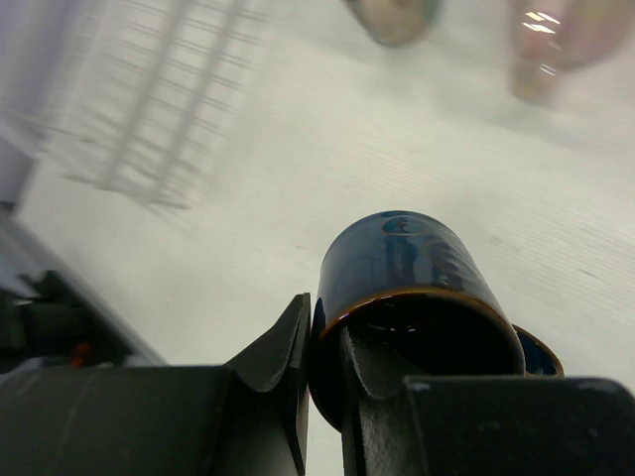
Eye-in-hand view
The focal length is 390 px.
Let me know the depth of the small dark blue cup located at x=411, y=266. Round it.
11 cm

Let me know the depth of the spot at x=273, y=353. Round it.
9 cm

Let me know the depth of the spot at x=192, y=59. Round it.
46 cm

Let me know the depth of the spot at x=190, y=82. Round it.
45 cm

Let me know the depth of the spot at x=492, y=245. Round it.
29 cm

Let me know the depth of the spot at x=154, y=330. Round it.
44 cm

